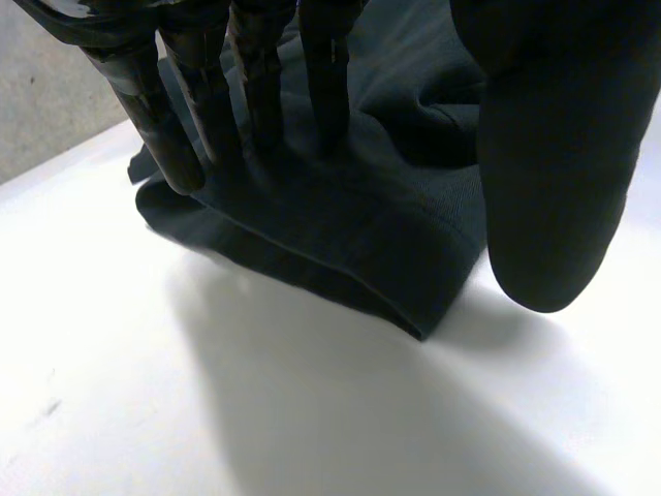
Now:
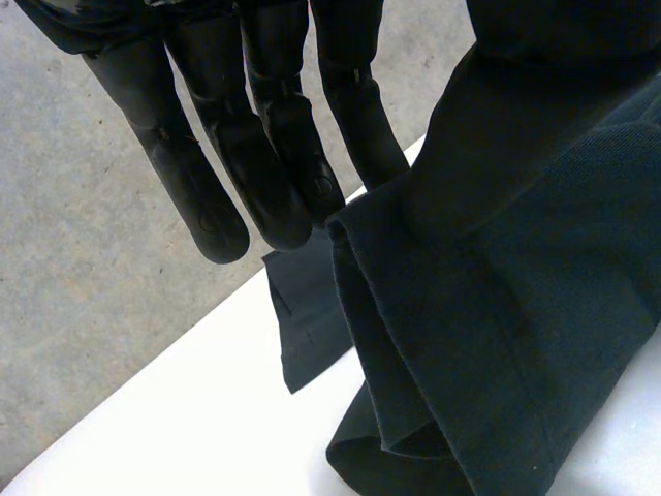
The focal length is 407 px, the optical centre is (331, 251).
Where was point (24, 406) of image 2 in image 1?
out of view
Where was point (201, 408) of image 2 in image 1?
[61, 212]
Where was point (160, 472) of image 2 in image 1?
[9, 257]
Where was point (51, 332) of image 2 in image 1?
out of view
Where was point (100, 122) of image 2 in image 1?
out of view
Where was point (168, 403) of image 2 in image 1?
[28, 208]
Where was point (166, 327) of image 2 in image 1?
[37, 143]
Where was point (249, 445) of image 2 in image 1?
[97, 238]
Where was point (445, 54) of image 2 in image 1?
out of view
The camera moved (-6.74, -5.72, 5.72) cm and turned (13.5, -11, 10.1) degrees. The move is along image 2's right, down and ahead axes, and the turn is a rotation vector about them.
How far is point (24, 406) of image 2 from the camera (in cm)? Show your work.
In image 1: out of view, so can't triangulate
Depth ~ 56.0 cm
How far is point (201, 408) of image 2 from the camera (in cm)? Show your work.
In image 1: (61, 212)
Lens distortion: small
Corrected for the turn = (61, 212) rotated by (-13.5, 11, -10.1) degrees = (164, 345)
Disparity in y = 345 - 408 = -63 px
Pixels from centre = 345 - 251 = 94 px
Depth = (focal length * move down - pixels from centre * move ahead) / disparity = (407 * (-5.72) - 94 * 5.72) / (-63) = (-2328.04 - 537.68) / (-63) = -2865.72 / (-63) = 45.5 cm
